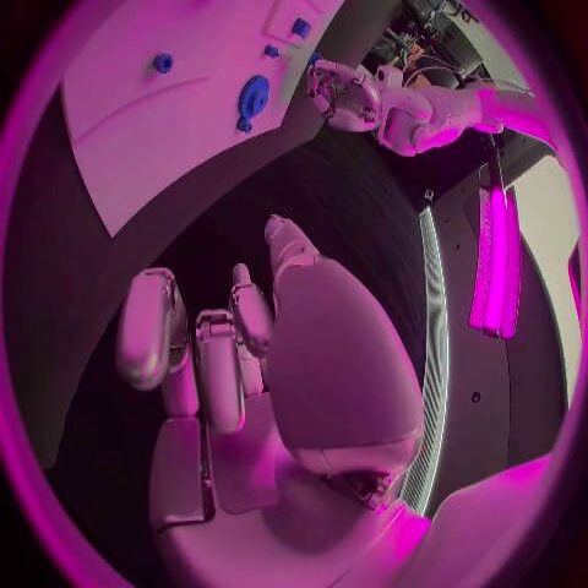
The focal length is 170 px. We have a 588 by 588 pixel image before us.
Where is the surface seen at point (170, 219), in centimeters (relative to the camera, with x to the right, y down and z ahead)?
(-20.0, -9.9, 22.6)

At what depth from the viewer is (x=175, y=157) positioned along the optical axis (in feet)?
0.50

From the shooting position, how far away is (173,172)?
0.545ft

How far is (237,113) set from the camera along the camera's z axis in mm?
190

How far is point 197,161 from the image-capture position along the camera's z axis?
0.642 feet

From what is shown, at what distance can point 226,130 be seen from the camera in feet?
0.66

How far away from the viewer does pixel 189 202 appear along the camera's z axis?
24.6cm

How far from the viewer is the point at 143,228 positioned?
0.17 metres

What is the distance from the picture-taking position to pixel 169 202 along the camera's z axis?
0.20 meters

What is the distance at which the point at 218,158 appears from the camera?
0.786 feet
